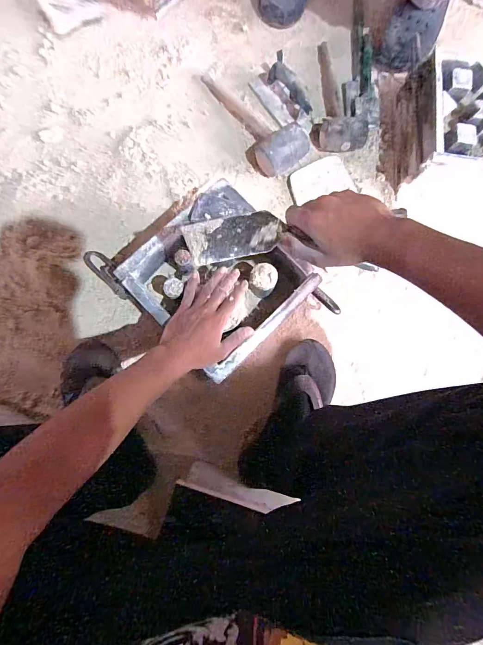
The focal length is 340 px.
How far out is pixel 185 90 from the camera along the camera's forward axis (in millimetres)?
729

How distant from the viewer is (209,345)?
0.486 metres

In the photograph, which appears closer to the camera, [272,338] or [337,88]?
[272,338]

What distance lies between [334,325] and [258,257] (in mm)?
201

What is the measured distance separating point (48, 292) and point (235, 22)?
73.2cm

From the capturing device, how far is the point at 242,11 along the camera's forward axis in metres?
0.778

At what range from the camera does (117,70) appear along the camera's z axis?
2.338 ft

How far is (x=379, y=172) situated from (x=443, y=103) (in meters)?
0.151

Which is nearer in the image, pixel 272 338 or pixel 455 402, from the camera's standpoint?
pixel 455 402

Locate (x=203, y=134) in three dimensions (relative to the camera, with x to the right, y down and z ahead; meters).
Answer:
(-0.079, -0.392, 0.706)

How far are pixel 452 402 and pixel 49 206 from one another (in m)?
0.738

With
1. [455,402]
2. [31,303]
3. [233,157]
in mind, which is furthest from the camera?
[233,157]

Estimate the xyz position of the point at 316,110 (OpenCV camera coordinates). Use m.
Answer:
(0.164, -0.459, 0.738)

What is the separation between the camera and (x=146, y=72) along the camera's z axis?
72.0 cm

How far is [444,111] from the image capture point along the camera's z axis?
0.596 meters

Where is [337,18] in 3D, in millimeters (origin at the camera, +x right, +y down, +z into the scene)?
(231, -729, 814)

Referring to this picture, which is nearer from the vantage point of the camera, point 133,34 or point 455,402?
point 455,402

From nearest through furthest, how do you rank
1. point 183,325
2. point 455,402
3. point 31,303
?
point 455,402 < point 183,325 < point 31,303

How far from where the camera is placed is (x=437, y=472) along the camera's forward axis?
1.125 feet

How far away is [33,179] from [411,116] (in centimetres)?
76.3

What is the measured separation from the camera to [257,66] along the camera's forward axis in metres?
0.759

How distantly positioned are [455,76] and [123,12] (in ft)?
2.237

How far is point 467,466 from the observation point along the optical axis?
0.320 m
